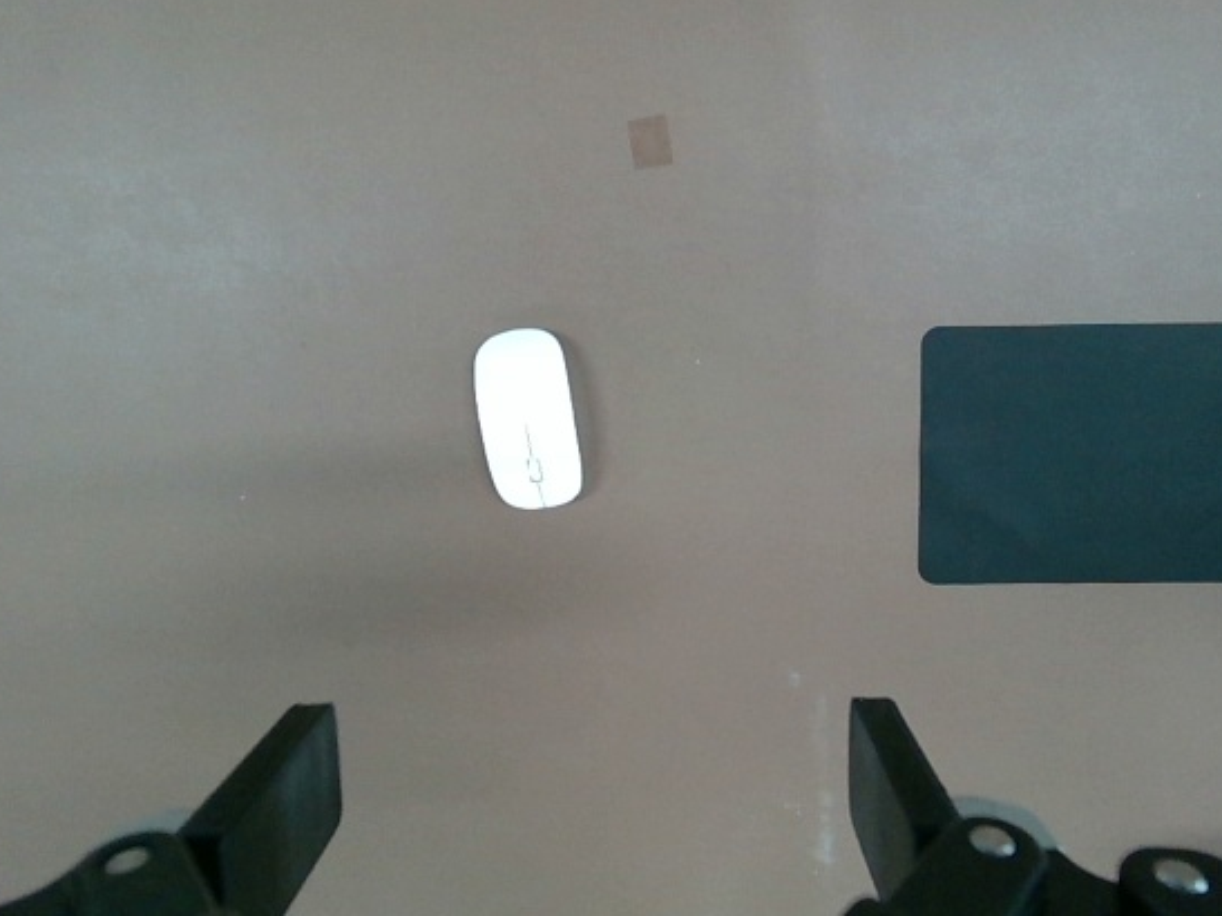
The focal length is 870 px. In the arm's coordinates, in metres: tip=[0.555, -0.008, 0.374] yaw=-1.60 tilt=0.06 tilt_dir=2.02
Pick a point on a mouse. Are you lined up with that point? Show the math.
Mouse: pixel (519, 369)
Where the gripper would land: (670, 416)
Error right in the picture ≈ -0.091 m
Error up in the picture ≈ 0.033 m
Picture right, in the arm's axes = (cos(yaw), sin(yaw)) = (cos(-1.60), sin(-1.60)) = (-0.029, -1.000)
Picture up, in the arm's axes = (-sin(yaw), cos(yaw)) = (1.000, -0.029)
Move = error right * picture right + error up * picture up = -0.091 * (-0.029, -1.000) + 0.033 * (1.000, -0.029) = (0.036, 0.090) m
New position = tip + move = (0.555, -0.008) + (0.036, 0.090) = (0.591, 0.082) m
Distance to move = sqrt(0.036^2 + 0.090^2) = 0.097 m
Lined up (within 0.02 m)? 0.097 >= 0.02, so no
